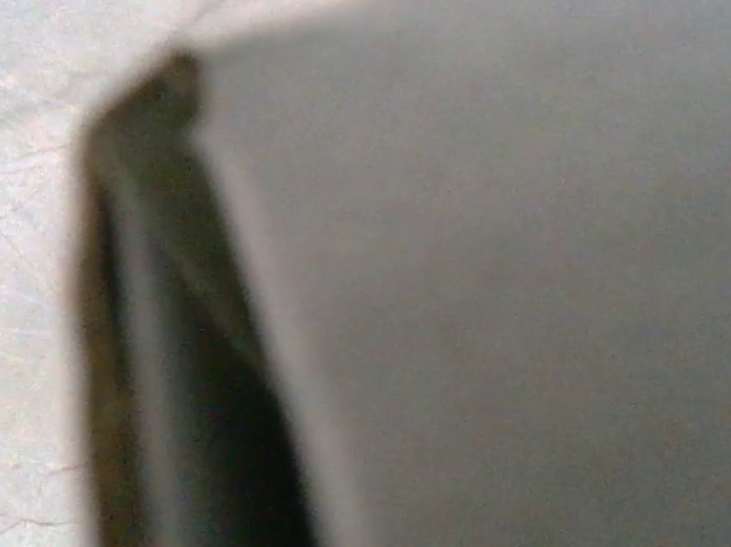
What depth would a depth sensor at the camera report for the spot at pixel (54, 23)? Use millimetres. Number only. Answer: 200
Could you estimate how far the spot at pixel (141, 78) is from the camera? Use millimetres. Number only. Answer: 211
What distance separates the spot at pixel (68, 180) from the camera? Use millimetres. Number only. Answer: 205
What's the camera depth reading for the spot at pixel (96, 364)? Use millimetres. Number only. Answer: 211
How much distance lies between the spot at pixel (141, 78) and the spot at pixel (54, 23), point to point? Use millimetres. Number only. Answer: 29
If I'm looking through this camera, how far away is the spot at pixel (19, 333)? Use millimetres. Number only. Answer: 202
